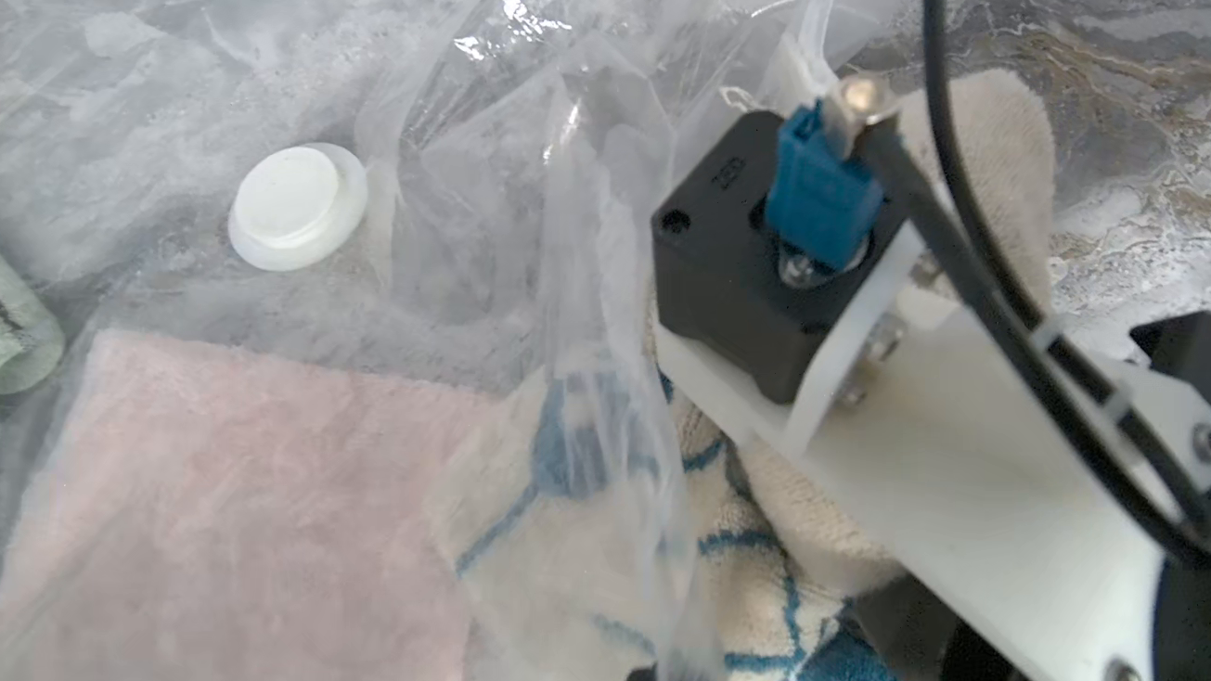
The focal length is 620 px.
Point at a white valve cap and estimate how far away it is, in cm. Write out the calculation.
Location: (295, 208)
Endpoints: (240, 258), (354, 156)
Size in the image = √((354 - 240)² + (258 - 156)²) = 153 px
Real size ≈ 6.0 cm
Distance from the camera = focal length · real size / size in the image = 620 · 6.0 / 153 = 24.3 cm
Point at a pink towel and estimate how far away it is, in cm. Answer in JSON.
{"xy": [211, 598], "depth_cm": 23.3}
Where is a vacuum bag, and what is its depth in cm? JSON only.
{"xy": [183, 20], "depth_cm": 27.1}
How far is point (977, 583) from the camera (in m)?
0.091
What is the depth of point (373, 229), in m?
0.253
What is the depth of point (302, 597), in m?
0.232
